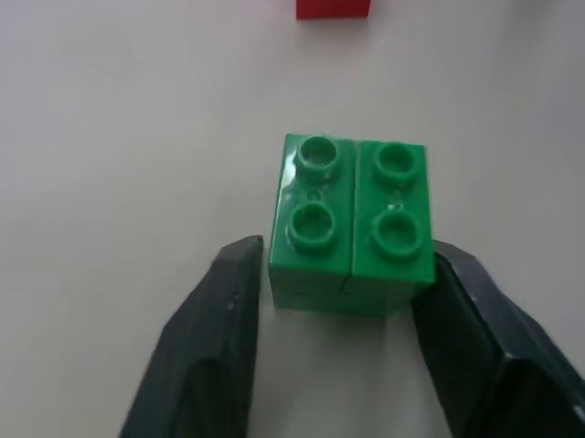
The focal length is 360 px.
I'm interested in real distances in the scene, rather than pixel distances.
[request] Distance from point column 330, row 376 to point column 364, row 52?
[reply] 4 inches
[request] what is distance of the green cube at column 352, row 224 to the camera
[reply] 3 inches
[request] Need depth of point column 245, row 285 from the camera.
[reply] 3 inches
